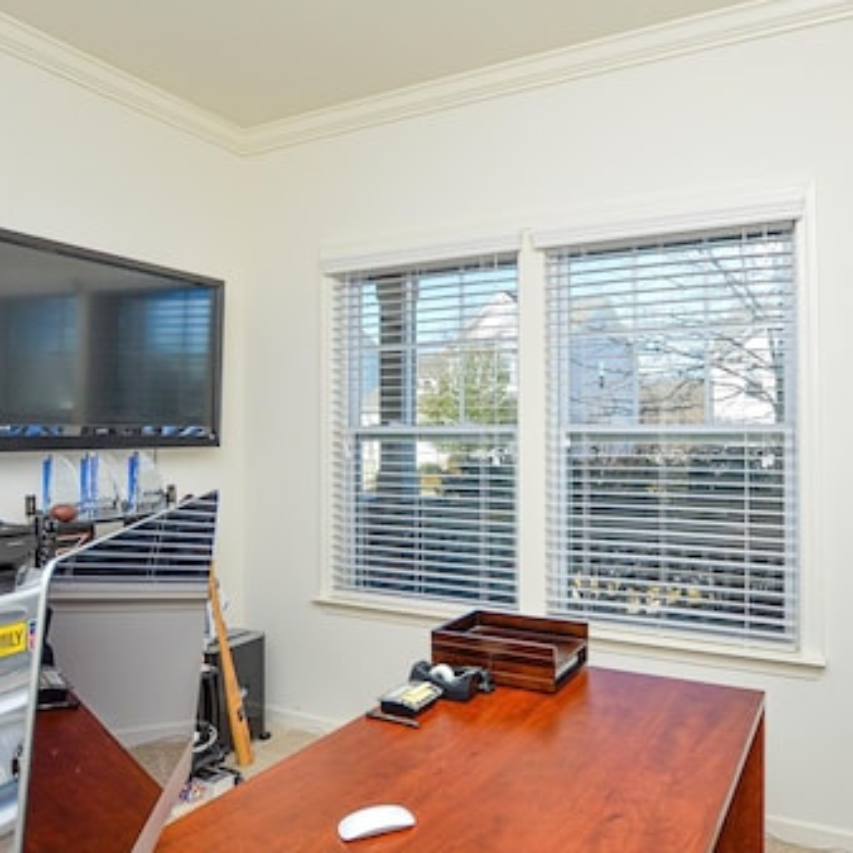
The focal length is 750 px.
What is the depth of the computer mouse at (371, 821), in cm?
118.8
